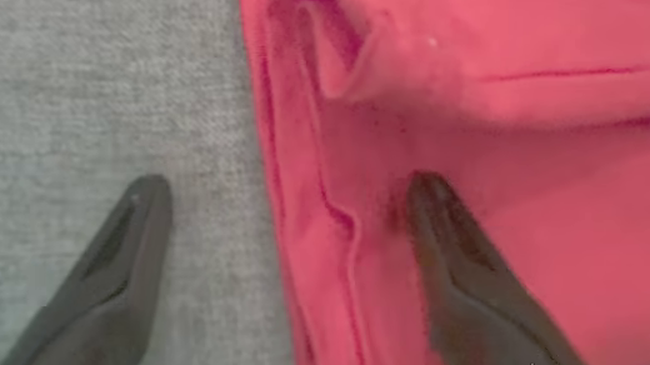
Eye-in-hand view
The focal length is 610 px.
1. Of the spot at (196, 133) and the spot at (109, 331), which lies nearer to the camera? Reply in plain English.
The spot at (109, 331) is closer.
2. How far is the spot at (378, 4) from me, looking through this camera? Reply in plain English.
3.3 inches or so.
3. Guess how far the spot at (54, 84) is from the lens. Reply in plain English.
Somewhere near 3.7 inches.
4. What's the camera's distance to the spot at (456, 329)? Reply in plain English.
Approximately 3.3 inches.
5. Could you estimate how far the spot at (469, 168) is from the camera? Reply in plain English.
4.4 inches, roughly.
